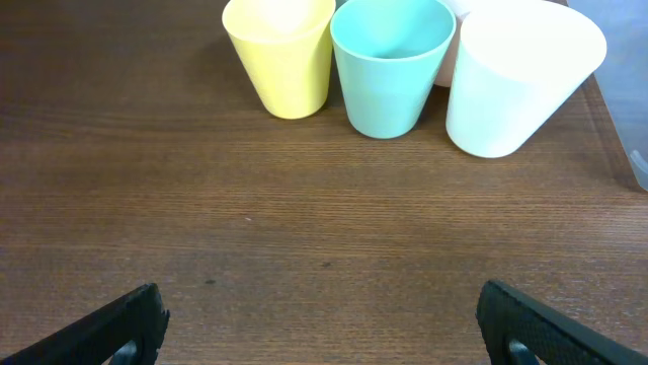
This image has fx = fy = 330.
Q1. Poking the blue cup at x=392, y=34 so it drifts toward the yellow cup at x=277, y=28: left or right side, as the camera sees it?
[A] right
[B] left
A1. A

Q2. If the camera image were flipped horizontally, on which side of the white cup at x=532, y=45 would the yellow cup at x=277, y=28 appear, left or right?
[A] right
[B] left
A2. A

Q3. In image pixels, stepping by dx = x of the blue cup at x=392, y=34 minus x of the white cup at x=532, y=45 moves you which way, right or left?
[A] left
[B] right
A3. A

